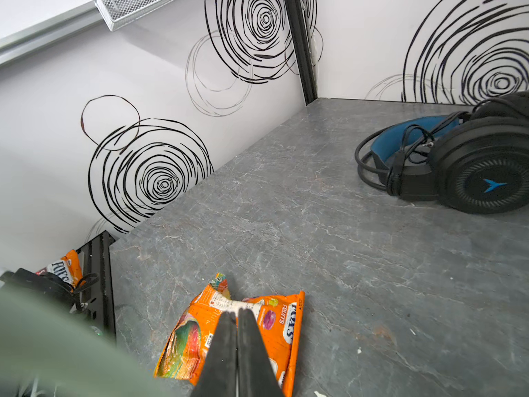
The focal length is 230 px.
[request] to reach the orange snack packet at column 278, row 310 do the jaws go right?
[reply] yes
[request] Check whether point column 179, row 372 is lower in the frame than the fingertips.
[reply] yes
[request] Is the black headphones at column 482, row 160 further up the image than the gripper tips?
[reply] yes
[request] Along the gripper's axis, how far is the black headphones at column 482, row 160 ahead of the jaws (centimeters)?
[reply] ~16.0 centimeters
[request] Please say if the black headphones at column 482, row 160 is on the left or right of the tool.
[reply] right
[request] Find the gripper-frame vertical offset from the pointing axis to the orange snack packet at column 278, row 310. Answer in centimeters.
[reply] down by 13.4 centimeters
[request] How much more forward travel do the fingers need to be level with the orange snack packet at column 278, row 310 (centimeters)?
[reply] ~10.6 centimeters
